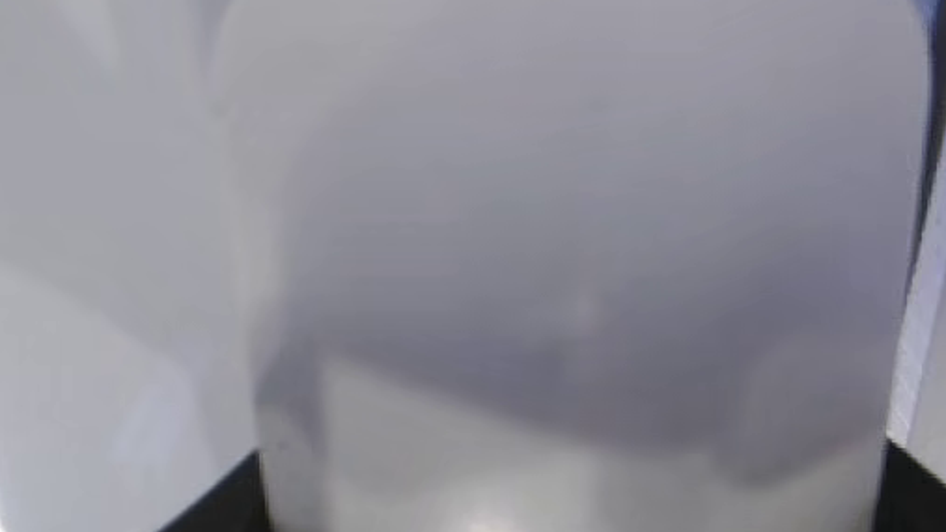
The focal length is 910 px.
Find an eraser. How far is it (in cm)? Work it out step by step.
Pixel: (579, 269)
Opposite edges: (258, 330), (898, 330)
Span in the image = 898 - 258 = 640 px
Physical span ≈ 6.2 cm
Distance = focal length * physical span / span in the image = 910 * 6.2 / 640 = 8.8 cm
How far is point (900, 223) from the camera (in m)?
0.09
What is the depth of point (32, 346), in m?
0.14
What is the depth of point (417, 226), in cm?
8.4
